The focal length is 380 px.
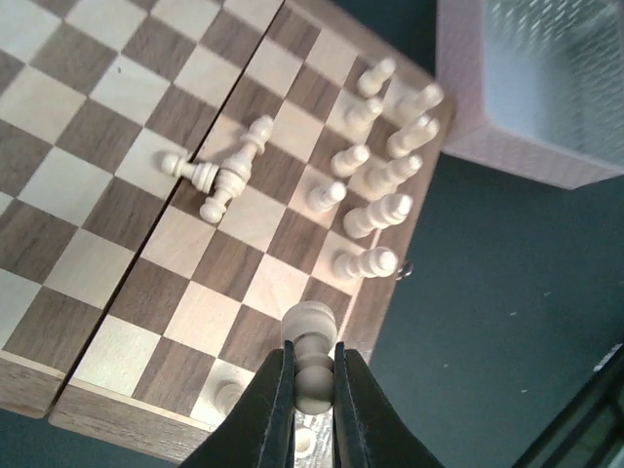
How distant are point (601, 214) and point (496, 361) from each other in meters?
0.201

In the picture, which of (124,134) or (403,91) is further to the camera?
(403,91)

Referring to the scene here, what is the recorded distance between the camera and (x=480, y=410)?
0.929ft

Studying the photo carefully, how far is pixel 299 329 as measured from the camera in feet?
0.318

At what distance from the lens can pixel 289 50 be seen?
0.793ft

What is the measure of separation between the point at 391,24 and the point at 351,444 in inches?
13.04

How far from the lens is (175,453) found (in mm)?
183

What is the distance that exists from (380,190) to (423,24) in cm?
17.7

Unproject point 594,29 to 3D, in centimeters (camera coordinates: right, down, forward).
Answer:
(27.6, -20.3, 37.3)

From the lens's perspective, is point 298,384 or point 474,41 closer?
point 298,384

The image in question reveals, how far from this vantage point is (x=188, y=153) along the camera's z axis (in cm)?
20.8

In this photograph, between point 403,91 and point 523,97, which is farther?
point 523,97

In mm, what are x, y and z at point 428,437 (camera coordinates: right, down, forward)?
(80, 139, 263)

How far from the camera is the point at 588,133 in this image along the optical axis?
36.7 cm

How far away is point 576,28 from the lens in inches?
14.98

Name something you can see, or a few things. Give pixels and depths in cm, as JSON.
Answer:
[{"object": "board", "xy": [98, 224], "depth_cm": 18.6}, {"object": "cream pawn", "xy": [314, 327], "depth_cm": 9.6}]

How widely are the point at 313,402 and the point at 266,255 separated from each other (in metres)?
0.139

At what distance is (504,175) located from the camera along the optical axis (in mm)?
332
